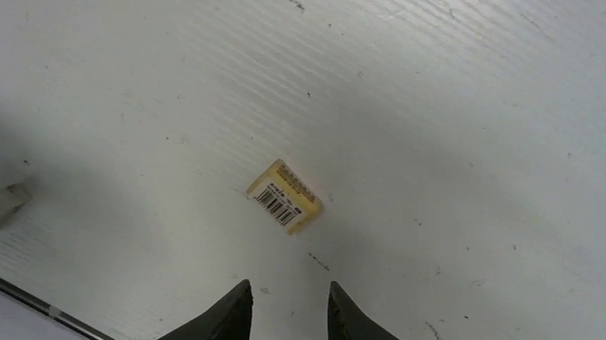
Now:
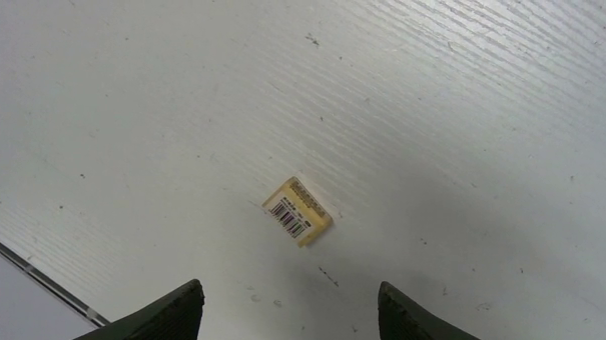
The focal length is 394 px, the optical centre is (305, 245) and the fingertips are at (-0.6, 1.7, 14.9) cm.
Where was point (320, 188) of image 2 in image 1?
[308, 170]
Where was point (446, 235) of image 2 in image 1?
[441, 215]
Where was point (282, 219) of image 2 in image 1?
[270, 206]
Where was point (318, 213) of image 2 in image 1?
[308, 199]
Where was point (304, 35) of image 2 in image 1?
out of view
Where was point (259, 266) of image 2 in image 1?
[245, 255]
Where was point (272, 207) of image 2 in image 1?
[258, 194]
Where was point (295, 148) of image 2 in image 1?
[280, 127]
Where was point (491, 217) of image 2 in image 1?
[487, 196]
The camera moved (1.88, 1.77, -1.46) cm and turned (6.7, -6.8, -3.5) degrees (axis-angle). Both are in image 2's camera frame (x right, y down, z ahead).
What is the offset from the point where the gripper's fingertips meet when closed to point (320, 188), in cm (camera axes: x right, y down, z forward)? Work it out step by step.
Same point in image 1: (308, 170)
Lens distortion: small
With the camera's turn undone = (308, 170) rotated by (-6.7, 6.8, 3.5) degrees = (358, 218)
Shift in x = 358 − 320 = 38 px
Pixels from centre = 358 − 305 = 53 px
Depth = (focal length × move right − pixels from centre × move ahead) / shift = (394 × 1.88 − 53 × (-1.46)) / 38 = (740.72 − (-77.38)) / 38 = 818.1 / 38 = 21.5 cm
Right of the camera = (x − centre x) × depth / focal length = (320 − 305) × 21.5 / 394 = 0.8 cm
Down from the camera = (y − centre y) × depth / focal length = (188 − 245) × 21.5 / 394 = -3.1 cm
Offset = (right, down, depth) − fingertips = (0.8, -3.1, 21.5) − (-0.6, 1.7, 14.9) = (1.4, -4.8, 6.6) cm
Between the fingers? no
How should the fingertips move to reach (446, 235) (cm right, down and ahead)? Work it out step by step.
Same point in image 1: (441, 215)
Lens distortion: small
With the camera's turn undone = (441, 215) rotated by (-6.7, 6.8, 3.5) degrees = (496, 271)
Shift in x = 496 − 446 = 50 px
Pixels from centre = 496 − 305 = 191 px
Depth = (focal length × move right − pixels from centre × move ahead) / shift = (394 × 1.88 − 191 × (-1.46)) / 50 = (740.72 − (-278.86)) / 50 = 1019.58 / 50 = 20.4 cm
Right of the camera = (x − centre x) × depth / focal length = (446 − 305) × 20.4 / 394 = 7.3 cm
Down from the camera = (y − centre y) × depth / focal length = (235 − 245) × 20.4 / 394 = -0.5 cm
Offset = (right, down, depth) − fingertips = (7.3, -0.5, 20.4) − (-0.6, 1.7, 14.9) = (7.9, -2.2, 5.5) cm
Between the fingers? no
